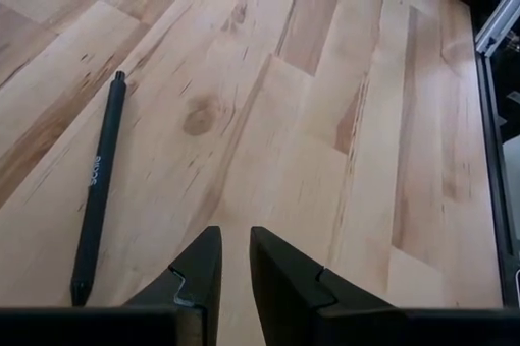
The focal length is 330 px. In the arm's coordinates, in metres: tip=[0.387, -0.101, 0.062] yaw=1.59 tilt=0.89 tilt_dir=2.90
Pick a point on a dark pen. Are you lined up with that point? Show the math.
Dark pen: at (96, 193)
Spot straight below the gripper: (187, 289)
Offset right in the image ~ -0.053 m
Offset up in the image ~ 0.044 m
Image right, in the arm's axes = (cos(yaw), sin(yaw)) = (cos(1.59), sin(1.59)) = (-0.019, 1.000)
Image up, in the arm's axes = (-sin(yaw), cos(yaw)) = (-1.000, -0.019)
Move = offset right * image right + offset up * image up = -0.053 * (-0.019, 1.000) + 0.044 * (-1.000, -0.019) = (-0.043, -0.054) m
Target = tip + move = (0.387, -0.101) + (-0.043, -0.054) = (0.344, -0.155) m
Distance to move = sqrt((-0.043)**2 + (-0.054)**2) = 0.069 m
Lined up (within 0.02 m)? 0.069 >= 0.02, so no
